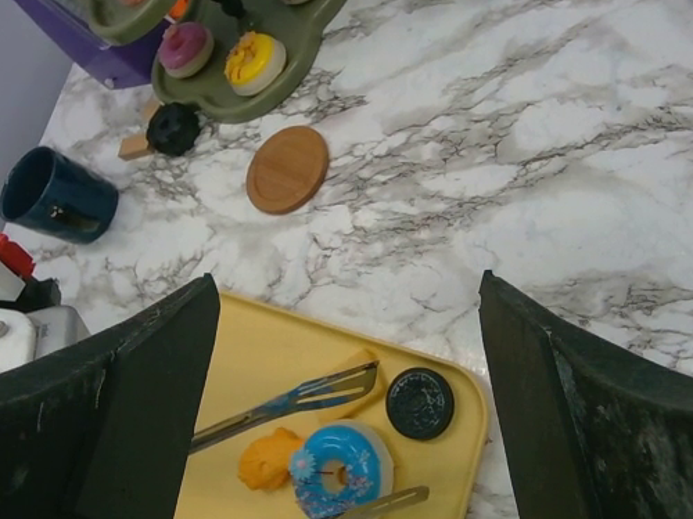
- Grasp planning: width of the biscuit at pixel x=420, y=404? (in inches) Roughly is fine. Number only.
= 2
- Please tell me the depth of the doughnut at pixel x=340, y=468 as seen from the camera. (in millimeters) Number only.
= 350
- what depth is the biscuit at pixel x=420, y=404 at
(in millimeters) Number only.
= 354
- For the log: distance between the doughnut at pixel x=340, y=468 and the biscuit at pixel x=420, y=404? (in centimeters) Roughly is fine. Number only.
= 7
